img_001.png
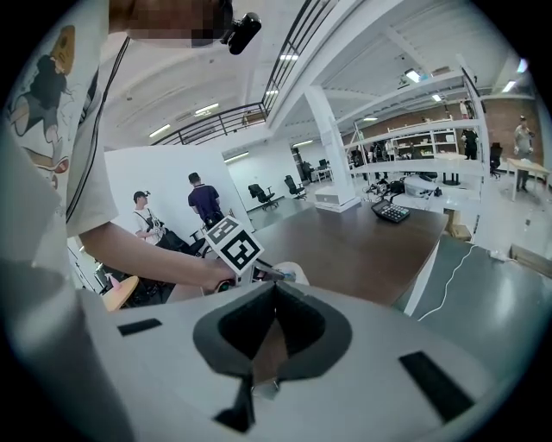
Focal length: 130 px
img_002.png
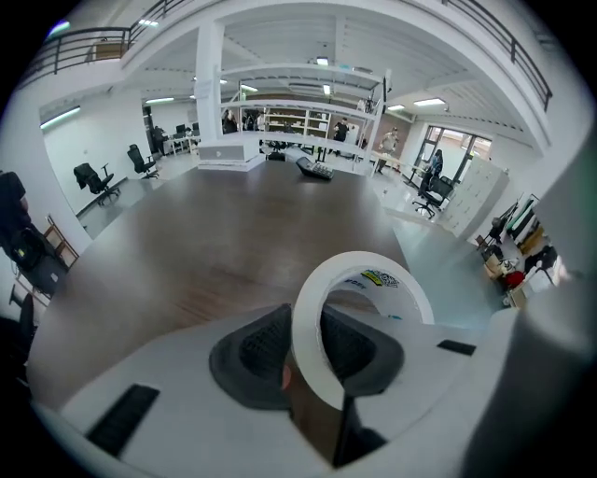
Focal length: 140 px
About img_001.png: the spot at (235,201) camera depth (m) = 2.7
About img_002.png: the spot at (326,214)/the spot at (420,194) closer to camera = spot at (326,214)
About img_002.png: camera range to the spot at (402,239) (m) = 1.7
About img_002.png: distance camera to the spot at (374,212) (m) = 0.4
